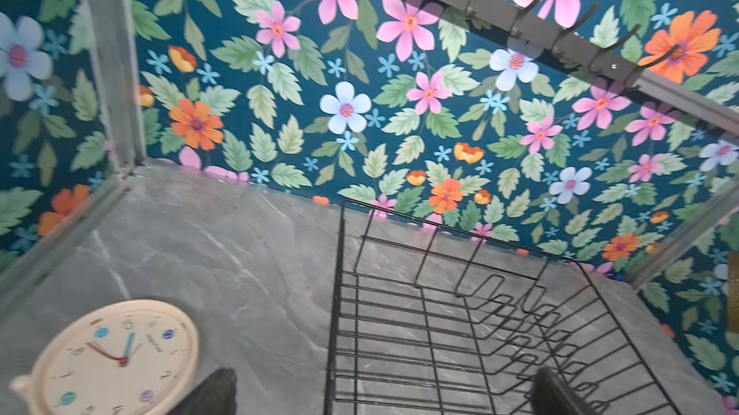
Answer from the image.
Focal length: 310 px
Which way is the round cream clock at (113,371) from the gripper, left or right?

left

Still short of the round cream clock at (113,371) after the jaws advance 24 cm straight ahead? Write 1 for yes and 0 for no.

0

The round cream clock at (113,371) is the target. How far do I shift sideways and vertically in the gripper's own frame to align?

left by 25.5 cm, down by 17.3 cm

